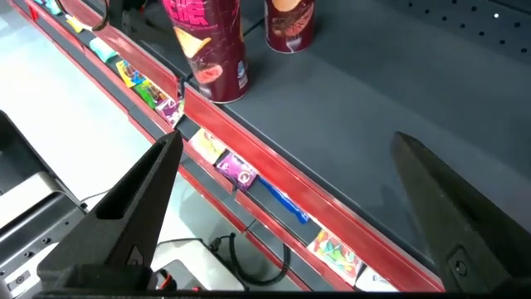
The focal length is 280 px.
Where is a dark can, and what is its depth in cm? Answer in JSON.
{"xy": [290, 13], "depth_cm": 31.3}
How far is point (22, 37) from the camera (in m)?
1.775
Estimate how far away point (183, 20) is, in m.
0.232
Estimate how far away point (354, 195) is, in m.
0.270
